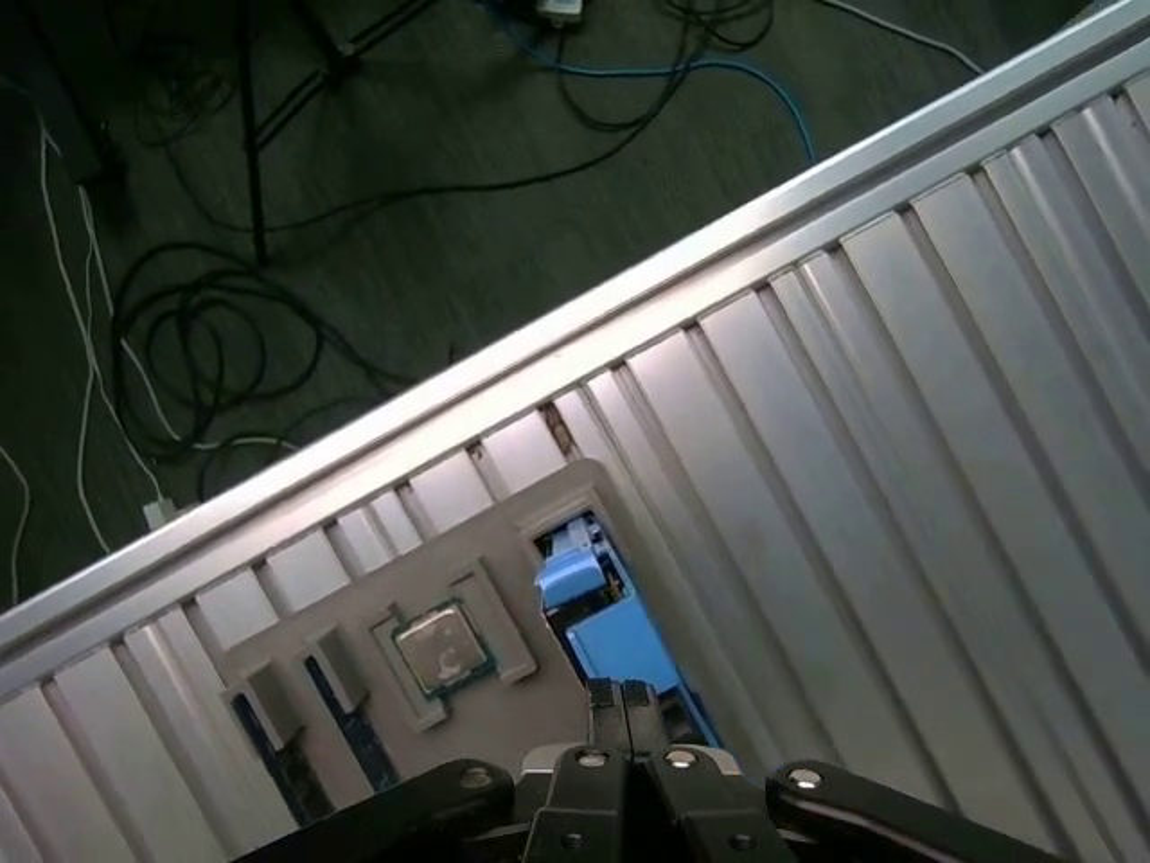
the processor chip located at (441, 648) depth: 32.5 centimeters.
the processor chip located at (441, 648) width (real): 3.5 centimeters.
